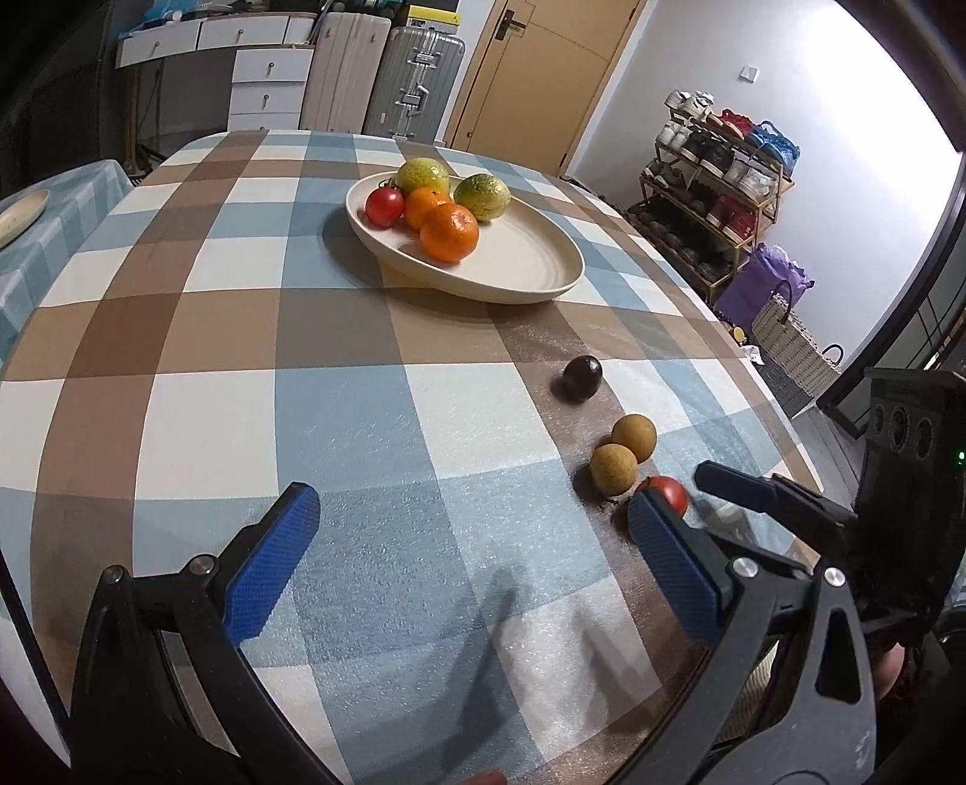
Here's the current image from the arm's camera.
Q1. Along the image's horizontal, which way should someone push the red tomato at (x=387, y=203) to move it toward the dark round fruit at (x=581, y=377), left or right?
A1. right

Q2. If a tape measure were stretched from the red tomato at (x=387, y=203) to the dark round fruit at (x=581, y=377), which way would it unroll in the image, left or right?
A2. right

